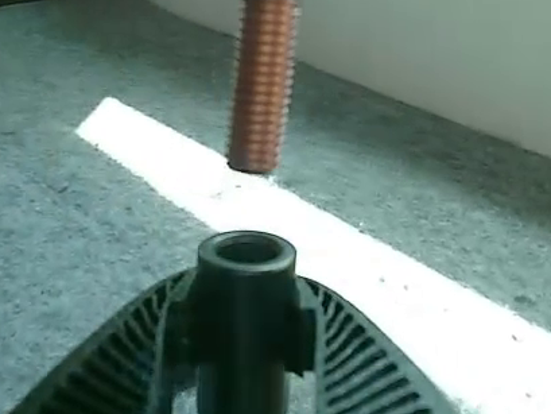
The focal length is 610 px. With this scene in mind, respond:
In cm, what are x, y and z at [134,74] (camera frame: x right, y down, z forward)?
(-12.5, -11.7, 53.4)

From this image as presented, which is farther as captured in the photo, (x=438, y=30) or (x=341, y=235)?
(x=438, y=30)

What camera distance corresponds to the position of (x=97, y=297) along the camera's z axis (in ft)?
1.004

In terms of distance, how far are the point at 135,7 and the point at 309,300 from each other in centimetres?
65.1

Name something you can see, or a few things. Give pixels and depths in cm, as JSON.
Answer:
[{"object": "sunlit strip", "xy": [396, 294], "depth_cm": 32.5}]

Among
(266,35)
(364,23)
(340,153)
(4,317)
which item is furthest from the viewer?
(364,23)

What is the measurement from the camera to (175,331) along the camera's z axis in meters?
0.106

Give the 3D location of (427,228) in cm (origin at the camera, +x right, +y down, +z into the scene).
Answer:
(9.4, 1.3, 37.7)

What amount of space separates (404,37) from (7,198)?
0.336 m

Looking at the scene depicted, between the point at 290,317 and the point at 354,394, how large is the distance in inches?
0.93

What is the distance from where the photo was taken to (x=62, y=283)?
311 mm

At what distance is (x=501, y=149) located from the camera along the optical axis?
0.472 meters

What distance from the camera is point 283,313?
10.8 centimetres

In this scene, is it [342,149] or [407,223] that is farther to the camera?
[342,149]

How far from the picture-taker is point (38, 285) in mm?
310

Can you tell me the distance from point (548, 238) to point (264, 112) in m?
0.333

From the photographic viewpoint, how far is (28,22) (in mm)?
618

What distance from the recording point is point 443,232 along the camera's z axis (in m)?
0.374
